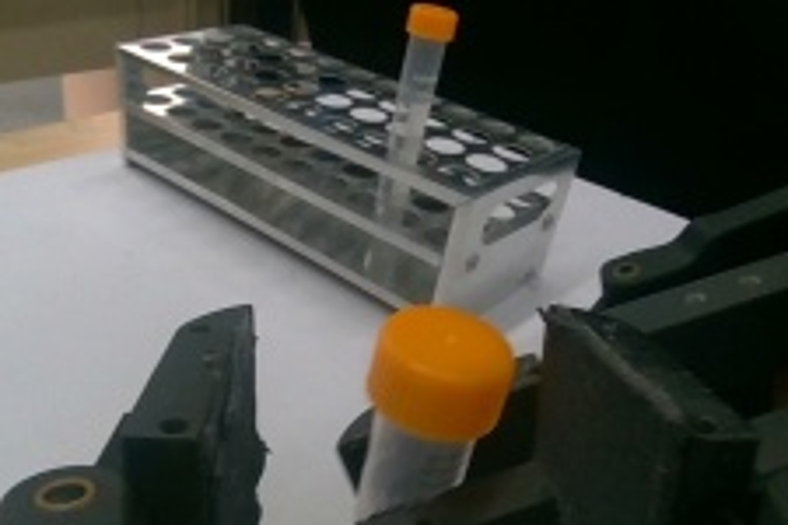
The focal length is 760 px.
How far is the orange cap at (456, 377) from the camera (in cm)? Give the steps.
Actual span ≈ 2.1 cm
Edges: (376, 357), (509, 390)
Span in the image = √((509 − 376)² + (390 − 357)²) = 137 px
Distance from the camera = focal length × actual span / span in the image = 760 × 2.1 / 137 = 11.6 cm
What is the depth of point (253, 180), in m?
0.418
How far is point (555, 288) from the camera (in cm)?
40.9
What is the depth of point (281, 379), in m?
0.322
